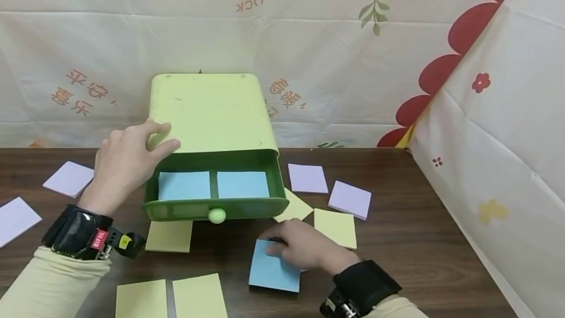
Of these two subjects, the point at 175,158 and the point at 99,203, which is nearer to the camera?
the point at 99,203

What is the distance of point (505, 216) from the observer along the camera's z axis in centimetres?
64.1

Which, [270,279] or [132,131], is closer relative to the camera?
[132,131]

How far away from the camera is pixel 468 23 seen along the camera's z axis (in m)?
0.625

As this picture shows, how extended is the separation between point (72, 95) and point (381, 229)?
0.654 metres

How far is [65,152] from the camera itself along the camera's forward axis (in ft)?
2.171

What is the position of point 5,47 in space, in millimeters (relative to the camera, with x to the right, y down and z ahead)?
(-432, -193, 455)

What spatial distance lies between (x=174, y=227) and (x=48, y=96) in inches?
13.94

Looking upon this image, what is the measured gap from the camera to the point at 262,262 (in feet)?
1.827

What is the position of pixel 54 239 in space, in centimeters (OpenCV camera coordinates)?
(-23.1, 9.2, 32.0)

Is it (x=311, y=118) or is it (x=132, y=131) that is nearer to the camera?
(x=132, y=131)

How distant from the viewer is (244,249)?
62.0 centimetres

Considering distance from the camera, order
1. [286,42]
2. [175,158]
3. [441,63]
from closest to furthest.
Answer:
[175,158] → [286,42] → [441,63]

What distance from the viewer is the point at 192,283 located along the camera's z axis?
1.808ft

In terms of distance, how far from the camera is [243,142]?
0.502 meters

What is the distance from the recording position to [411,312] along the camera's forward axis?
1.400 feet

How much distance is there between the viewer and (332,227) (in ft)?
2.222

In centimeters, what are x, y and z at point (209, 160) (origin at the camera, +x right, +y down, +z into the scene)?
(-11.1, 0.3, 50.9)

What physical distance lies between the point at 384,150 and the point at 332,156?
15.2 centimetres

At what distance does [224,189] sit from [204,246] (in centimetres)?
30.5

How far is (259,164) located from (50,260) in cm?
31.0

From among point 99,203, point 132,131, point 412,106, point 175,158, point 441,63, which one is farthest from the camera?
point 412,106

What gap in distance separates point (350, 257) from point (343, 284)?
0.150 feet
